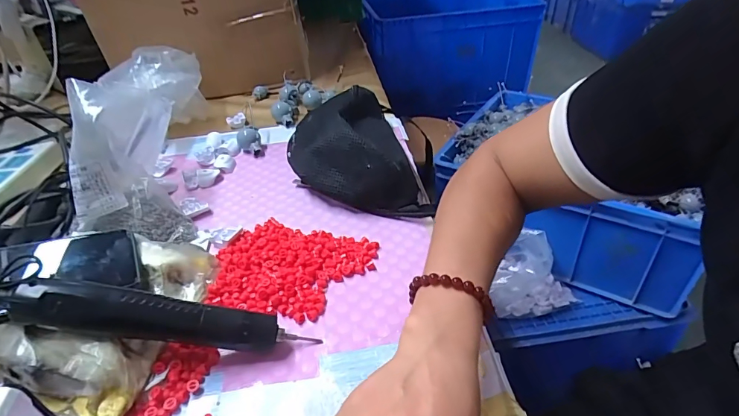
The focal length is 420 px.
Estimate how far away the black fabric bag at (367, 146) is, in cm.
55.6
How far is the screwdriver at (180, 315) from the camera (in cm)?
34.9
